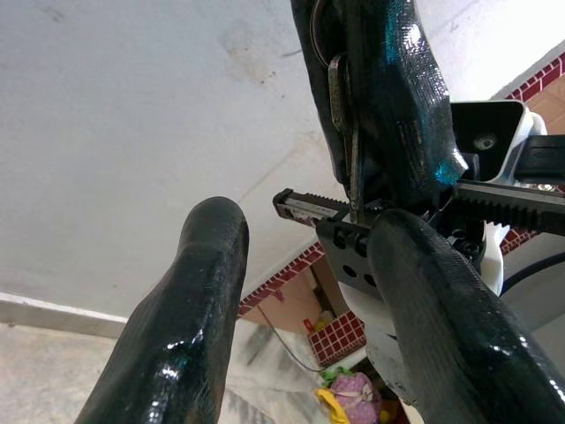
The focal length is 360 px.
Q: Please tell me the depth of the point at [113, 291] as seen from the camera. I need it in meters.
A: approx. 0.88 meters
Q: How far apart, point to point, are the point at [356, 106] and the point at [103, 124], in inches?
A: approx. 24 inches
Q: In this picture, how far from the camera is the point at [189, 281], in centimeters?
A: approx. 7 centimeters
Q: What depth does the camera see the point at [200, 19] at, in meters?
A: approx. 0.54 meters
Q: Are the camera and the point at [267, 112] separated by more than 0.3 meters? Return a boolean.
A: true
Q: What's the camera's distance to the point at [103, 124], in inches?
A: approx. 23 inches
